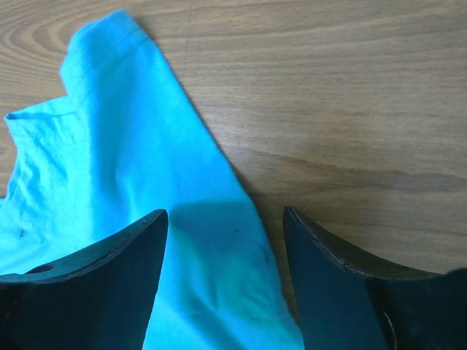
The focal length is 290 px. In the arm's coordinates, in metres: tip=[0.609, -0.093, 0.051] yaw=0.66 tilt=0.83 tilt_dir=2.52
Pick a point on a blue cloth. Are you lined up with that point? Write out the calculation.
Blue cloth: pixel (114, 151)
Where the gripper would land, going straight down: (229, 211)
Offset right in the image ≈ -0.068 m
Offset up in the image ≈ 0.034 m
Image right, in the arm's axes = (cos(yaw), sin(yaw)) = (cos(0.66), sin(0.66)) = (0.790, 0.613)
Image up, in the arm's axes = (-sin(yaw), cos(yaw)) = (-0.613, 0.790)
Move = offset right * image right + offset up * image up = -0.068 * (0.790, 0.613) + 0.034 * (-0.613, 0.790) = (-0.075, -0.015) m
New position = tip + move = (0.609, -0.093) + (-0.075, -0.015) = (0.534, -0.108) m
Length of the move = sqrt((-0.075)^2 + (-0.015)^2) = 0.076 m
Lined up (within 0.02 m)? 0.076 >= 0.02, so no
